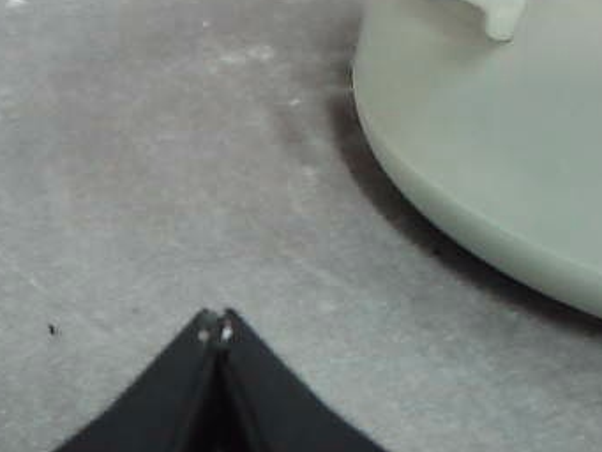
[request] Give me the range from the camera to the spot at (258,237).
A) 7.7 in
B) 19.4 in
C) 30.8 in
D) 12.3 in
[reply] D) 12.3 in
[request] Tell me the distance from the viewpoint to the spot at (346,67).
A) 9.0 in
B) 16.7 in
C) 4.8 in
[reply] B) 16.7 in
[request] In terms of depth, which comes first from the camera: the spot at (233,140) or the pot at (574,120)?
A) the spot at (233,140)
B) the pot at (574,120)
[reply] B) the pot at (574,120)
[request] Report the depth value at the spot at (362,348).
A) 5.0 in
B) 10.8 in
[reply] B) 10.8 in
